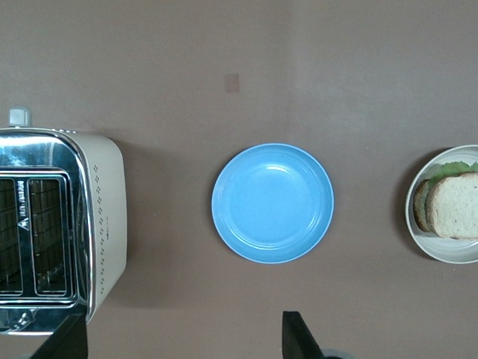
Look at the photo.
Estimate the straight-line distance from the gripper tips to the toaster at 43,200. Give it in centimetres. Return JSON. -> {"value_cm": 30.2}
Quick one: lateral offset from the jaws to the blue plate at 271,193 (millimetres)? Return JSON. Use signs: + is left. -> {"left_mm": -116}
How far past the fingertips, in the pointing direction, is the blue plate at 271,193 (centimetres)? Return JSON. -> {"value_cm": 39.1}
